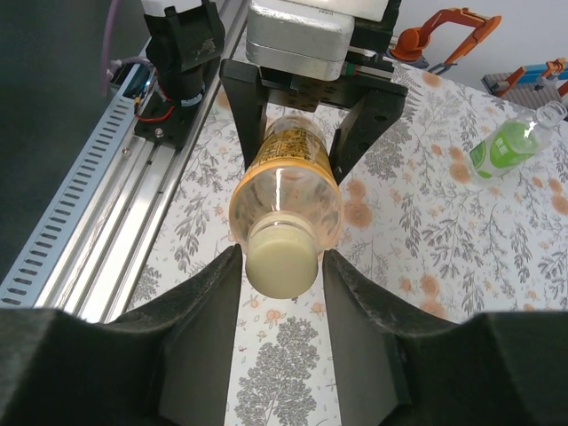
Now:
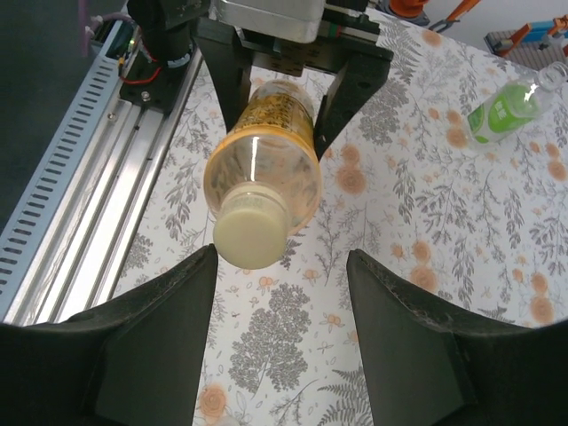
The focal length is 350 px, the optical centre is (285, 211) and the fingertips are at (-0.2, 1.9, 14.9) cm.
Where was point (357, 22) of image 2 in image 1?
[371, 61]
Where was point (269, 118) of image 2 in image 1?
[291, 151]
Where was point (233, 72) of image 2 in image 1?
[254, 108]
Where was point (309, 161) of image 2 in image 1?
[329, 190]
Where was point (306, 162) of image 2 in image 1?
[322, 193]
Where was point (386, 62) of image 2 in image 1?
[401, 97]
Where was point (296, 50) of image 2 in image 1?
[314, 87]
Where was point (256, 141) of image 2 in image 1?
[279, 173]
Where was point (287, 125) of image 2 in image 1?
[309, 157]
